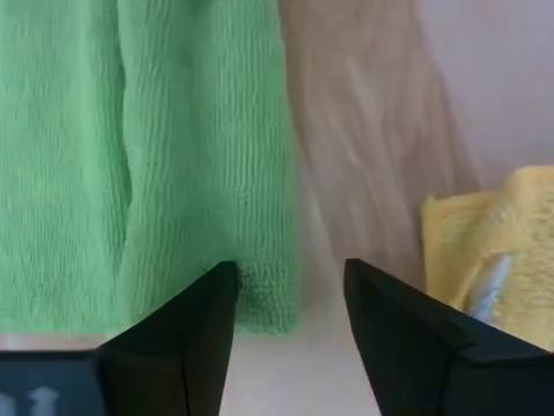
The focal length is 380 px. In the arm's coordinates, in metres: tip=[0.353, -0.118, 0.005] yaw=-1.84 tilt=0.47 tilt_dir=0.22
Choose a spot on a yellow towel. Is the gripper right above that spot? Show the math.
Yellow towel: pixel (543, 224)
Going straight down, the gripper lands at: (288, 276)
Gap right in the image: about 0.071 m
Gap up in the image: about 0.014 m
Image right, in the arm's axes = (cos(yaw), sin(yaw)) = (cos(-1.84), sin(-1.84)) = (-0.266, -0.964)
Image up, in the arm's axes = (-sin(yaw), cos(yaw)) = (0.964, -0.266)
Move = gap right * image right + gap up * image up = 0.071 * (-0.266, -0.964) + 0.014 * (0.964, -0.266) = (-0.005, -0.072) m
New position = tip + move = (0.353, -0.118) + (-0.005, -0.072) = (0.348, -0.190) m
Length of the move = sqrt((-0.005)^2 + (-0.072)^2) = 0.072 m
Lined up (within 0.02 m)? 0.072 >= 0.02, so no
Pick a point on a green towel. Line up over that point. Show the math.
Green towel: pixel (85, 143)
Going straight down, the gripper lands at: (288, 276)
Gap right in the image: about -0.066 m
Gap up in the image: about 0.042 m
Image right, in the arm's axes = (cos(yaw), sin(yaw)) = (cos(-1.84), sin(-1.84)) = (-0.266, -0.964)
Image up, in the arm's axes = (-sin(yaw), cos(yaw)) = (0.964, -0.266)
Move = gap right * image right + gap up * image up = -0.066 * (-0.266, -0.964) + 0.042 * (0.964, -0.266) = (0.058, 0.052) m
New position = tip + move = (0.353, -0.118) + (0.058, 0.052) = (0.411, -0.066) m
Length of the move = sqrt(0.058^2 + 0.052^2) = 0.078 m
Lined up before the move (within 0.02 m)? 0.078 >= 0.02, so no
